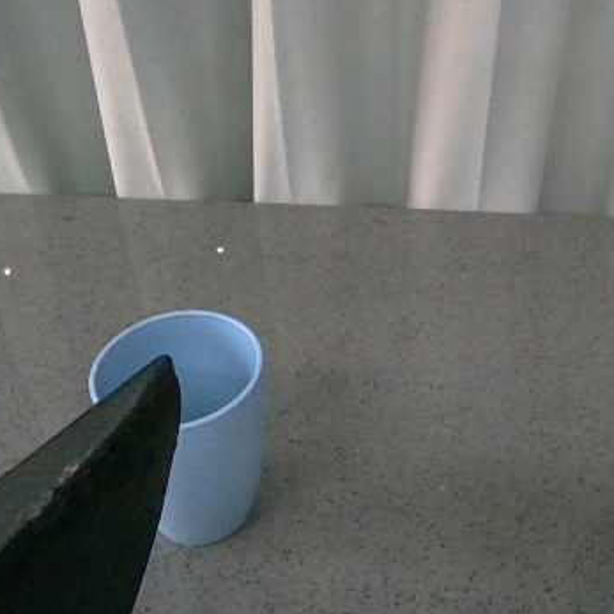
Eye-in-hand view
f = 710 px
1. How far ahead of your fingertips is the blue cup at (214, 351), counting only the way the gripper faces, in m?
About 0.216 meters.
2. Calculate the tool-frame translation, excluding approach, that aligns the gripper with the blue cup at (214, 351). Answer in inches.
The gripper should go 4.2 inches left and 6.8 inches down.
